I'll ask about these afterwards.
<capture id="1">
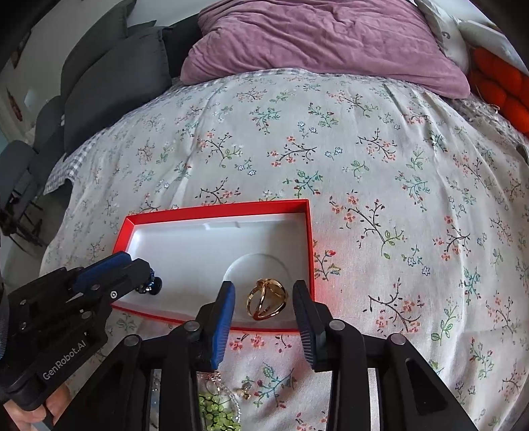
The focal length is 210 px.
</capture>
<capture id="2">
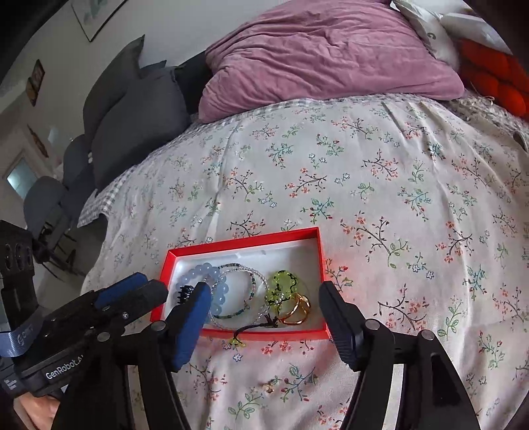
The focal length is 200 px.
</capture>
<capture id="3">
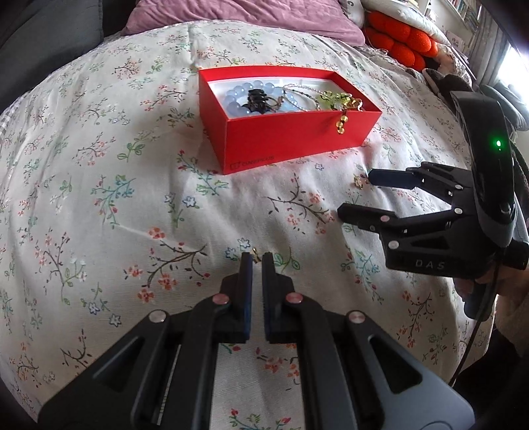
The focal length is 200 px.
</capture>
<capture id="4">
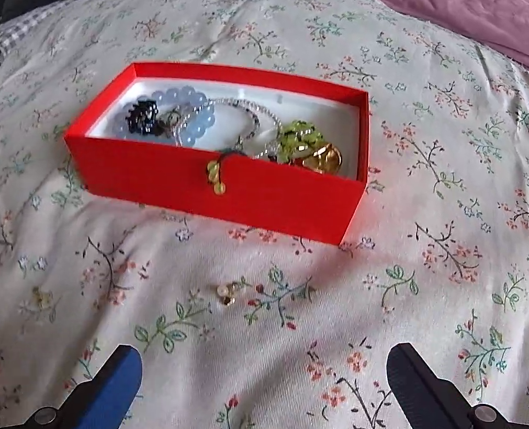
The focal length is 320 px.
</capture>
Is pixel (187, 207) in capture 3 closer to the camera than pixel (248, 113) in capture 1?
yes
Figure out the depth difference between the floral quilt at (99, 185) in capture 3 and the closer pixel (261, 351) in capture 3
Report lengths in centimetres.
4
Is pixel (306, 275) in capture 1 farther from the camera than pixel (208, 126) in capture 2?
no
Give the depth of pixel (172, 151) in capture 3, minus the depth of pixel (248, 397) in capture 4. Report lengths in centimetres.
3
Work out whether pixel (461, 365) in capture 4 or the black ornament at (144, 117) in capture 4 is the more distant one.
black ornament at (144, 117) in capture 4
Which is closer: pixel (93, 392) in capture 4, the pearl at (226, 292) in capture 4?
pixel (93, 392) in capture 4
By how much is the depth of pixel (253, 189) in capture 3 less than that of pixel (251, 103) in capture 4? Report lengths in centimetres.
4
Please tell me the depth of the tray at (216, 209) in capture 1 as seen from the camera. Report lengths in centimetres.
16
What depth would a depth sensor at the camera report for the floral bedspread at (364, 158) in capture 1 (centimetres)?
22
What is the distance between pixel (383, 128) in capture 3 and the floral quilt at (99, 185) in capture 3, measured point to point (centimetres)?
36
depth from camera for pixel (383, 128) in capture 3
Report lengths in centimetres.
25
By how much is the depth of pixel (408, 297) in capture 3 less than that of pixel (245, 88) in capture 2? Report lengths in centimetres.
32
